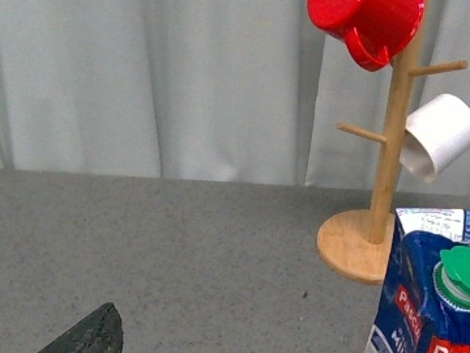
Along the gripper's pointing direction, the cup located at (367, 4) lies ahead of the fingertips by 34.1 cm.
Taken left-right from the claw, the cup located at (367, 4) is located 5.1 cm to the right.
